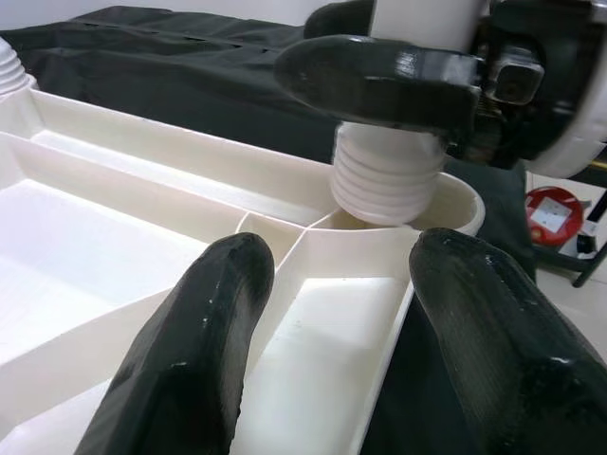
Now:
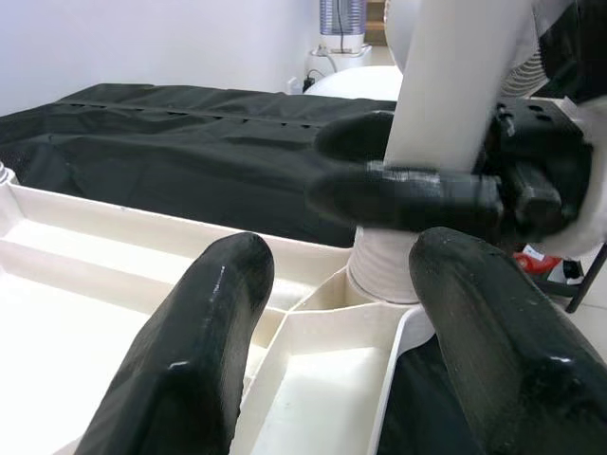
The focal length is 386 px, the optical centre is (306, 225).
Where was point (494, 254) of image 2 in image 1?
on the gripper
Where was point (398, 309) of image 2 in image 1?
hidden
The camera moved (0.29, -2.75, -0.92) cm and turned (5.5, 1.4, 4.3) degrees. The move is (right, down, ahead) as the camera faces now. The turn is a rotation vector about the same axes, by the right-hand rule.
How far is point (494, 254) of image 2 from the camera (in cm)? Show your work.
Same point in image 1: it moves with the camera, so can't triangulate
Depth by eye ≈ 7.7 cm
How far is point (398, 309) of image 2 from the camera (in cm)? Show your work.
Same point in image 1: hidden, so can't triangulate
Depth by eye ≈ 17.7 cm
